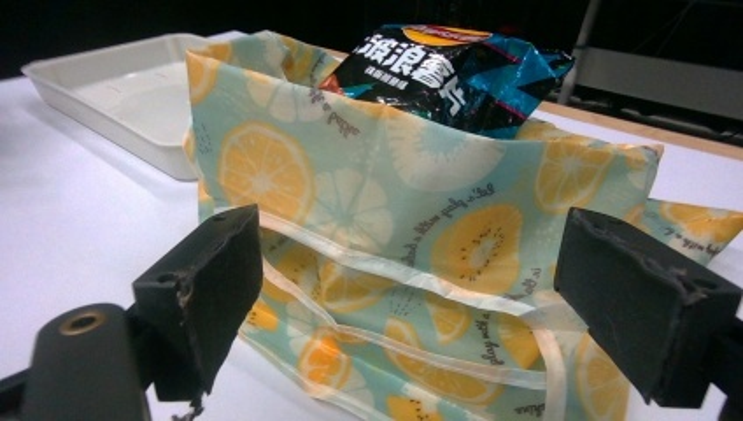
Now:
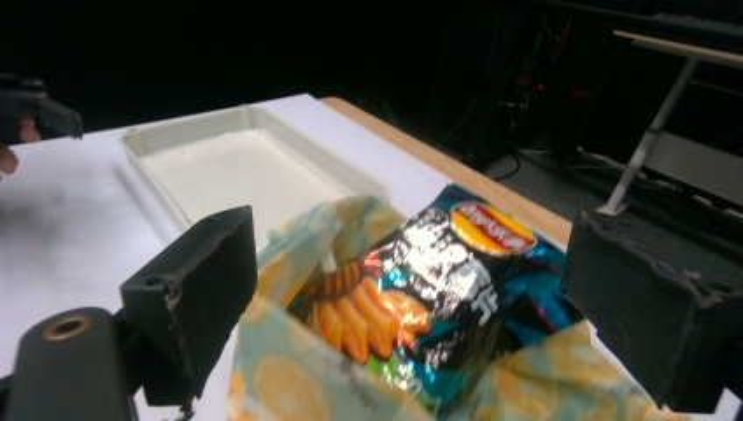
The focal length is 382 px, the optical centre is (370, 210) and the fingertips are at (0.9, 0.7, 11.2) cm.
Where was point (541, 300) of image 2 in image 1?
[506, 95]
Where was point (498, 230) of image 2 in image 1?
[453, 35]
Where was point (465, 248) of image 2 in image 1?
[422, 47]
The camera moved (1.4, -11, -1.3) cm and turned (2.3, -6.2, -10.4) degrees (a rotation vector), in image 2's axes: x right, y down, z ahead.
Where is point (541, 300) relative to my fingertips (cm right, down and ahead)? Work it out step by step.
Same point in image 1: (506, 95)
Lens distortion: small
Corrected for the turn = (506, 95) rotated by (-2.3, 6.2, 10.4) degrees = (571, 137)
Disparity in y = 137 - 300 = -163 px
Pixels from centre = 137 - 210 = -73 px
Depth = (focal length * move down - pixels from centre * move ahead) / disparity = (382 * (-11) - (-73) * (-1.3)) / (-163) = (-4202 - 94.9) / (-163) = -4296.9 / (-163) = 26.4 cm
Right of the camera = (x - centre x) * depth / focal length = (541 - 370) * 26.4 / 382 = 11.8 cm
Down from the camera = (y - centre y) * depth / focal length = (300 - 210) * 26.4 / 382 = 6.2 cm
Offset = (right, down, depth) - fingertips = (11.8, 6.2, 26.4) - (0.9, 0.7, 11.2) = (10.9, 5.5, 15.2) cm
Between the fingers? no
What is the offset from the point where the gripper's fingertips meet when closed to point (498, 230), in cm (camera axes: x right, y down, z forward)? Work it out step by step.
Same point in image 1: (453, 35)
Lens distortion: small
Corrected for the turn = (453, 35) rotated by (-2.3, 6.2, 10.4) degrees = (525, 69)
Disparity in y = 69 - 230 = -161 px
Pixels from centre = 69 - 210 = -141 px
Depth = (focal length * move down - pixels from centre * move ahead) / disparity = (382 * (-11) - (-141) * (-1.3)) / (-161) = (-4202 - 183.3) / (-161) = -4385.3 / (-161) = 27.2 cm
Right of the camera = (x - centre x) * depth / focal length = (498 - 370) * 27.2 / 382 = 9.1 cm
Down from the camera = (y - centre y) * depth / focal length = (230 - 210) * 27.2 / 382 = 1.4 cm
Offset = (right, down, depth) - fingertips = (9.1, 1.4, 27.2) - (0.9, 0.7, 11.2) = (8.2, 0.7, 16.0) cm
Between the fingers? no
